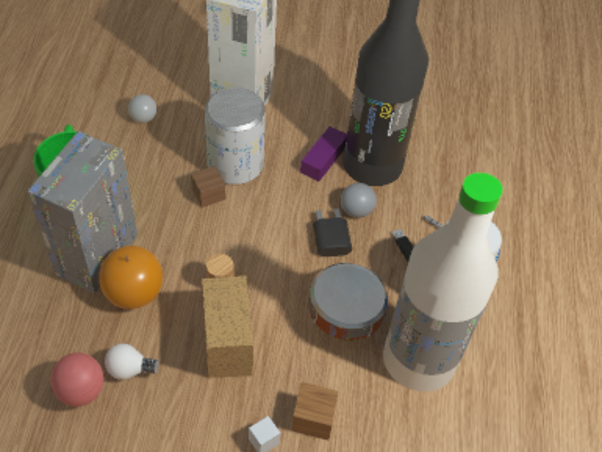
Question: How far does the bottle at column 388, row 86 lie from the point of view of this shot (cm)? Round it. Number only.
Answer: 92

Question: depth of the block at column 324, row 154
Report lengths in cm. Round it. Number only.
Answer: 106

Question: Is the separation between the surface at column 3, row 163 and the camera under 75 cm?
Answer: no

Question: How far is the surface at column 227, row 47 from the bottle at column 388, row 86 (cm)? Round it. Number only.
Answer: 22

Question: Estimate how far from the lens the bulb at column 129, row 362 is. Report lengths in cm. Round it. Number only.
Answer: 86

